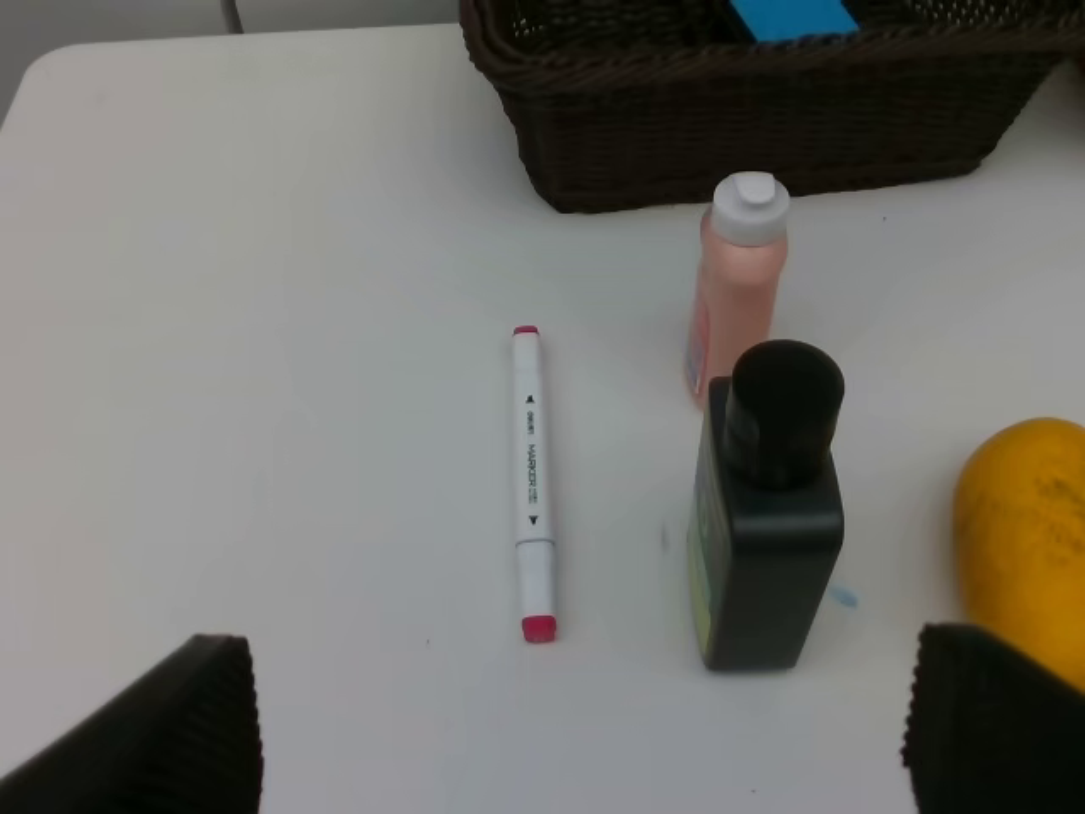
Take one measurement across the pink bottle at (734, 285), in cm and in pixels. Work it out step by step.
Real span: about 3.1 cm
Endpoints: (697, 281), (775, 290)
Span in pixels = sqrt((775 - 697)^2 + (290 - 281)^2) = 79 px
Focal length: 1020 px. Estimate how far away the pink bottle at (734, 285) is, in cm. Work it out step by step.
Distance = focal length * real span / span in pixels = 1020 * 3.1 / 79 = 40.0 cm
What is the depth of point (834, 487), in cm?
30.5
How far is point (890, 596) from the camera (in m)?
0.399
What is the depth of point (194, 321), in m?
0.492
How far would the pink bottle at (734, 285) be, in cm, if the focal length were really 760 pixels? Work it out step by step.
Distance = focal length * real span / span in pixels = 760 * 3.1 / 79 = 29.8 cm
